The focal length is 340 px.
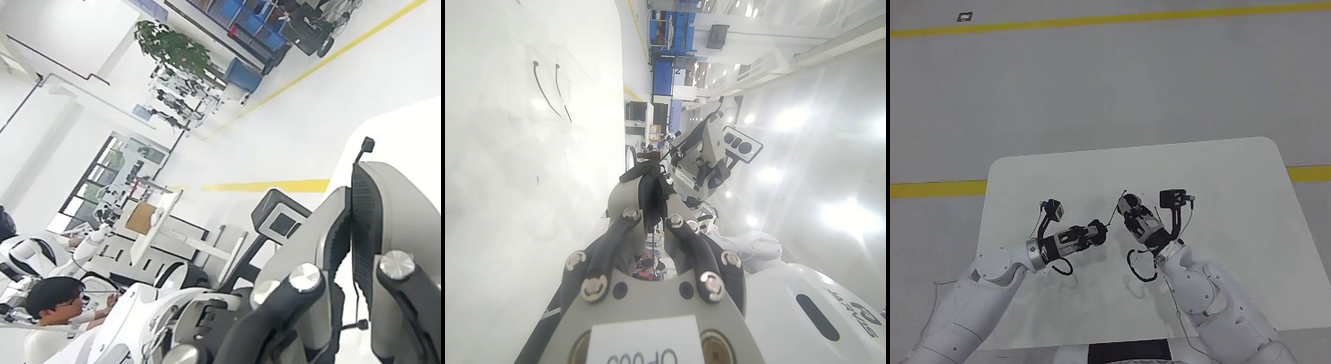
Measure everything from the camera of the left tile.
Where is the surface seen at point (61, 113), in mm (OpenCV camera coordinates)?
(-2249, -1071, 6620)

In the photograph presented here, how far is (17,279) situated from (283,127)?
2.238m

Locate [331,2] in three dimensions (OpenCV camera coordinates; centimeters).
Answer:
(131.2, -220.7, 393.3)

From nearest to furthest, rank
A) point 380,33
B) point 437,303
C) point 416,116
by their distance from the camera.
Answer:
point 437,303 < point 416,116 < point 380,33

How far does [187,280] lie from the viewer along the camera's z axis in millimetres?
2908

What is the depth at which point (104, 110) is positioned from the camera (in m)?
6.662

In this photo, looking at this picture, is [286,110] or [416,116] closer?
[416,116]

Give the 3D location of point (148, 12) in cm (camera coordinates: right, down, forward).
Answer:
(-82.4, -222.5, 511.5)

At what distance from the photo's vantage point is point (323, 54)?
350.6 centimetres

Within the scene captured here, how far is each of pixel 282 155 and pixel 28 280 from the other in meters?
1.866

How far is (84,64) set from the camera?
21.977ft

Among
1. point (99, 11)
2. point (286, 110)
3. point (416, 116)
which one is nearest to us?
point (416, 116)

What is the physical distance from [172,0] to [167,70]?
130.2 cm

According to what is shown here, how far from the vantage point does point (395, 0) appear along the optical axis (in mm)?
2491

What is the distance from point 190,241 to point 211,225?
92.3 centimetres

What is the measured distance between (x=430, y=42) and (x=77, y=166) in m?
5.818

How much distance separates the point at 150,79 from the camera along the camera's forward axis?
6333 millimetres

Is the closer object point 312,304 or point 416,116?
point 312,304

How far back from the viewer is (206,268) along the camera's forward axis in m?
3.209

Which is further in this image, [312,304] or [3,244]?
[3,244]

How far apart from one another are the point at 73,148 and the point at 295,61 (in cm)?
390.0

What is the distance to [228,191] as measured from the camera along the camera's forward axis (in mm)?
3921

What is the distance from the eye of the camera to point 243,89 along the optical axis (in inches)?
218.32
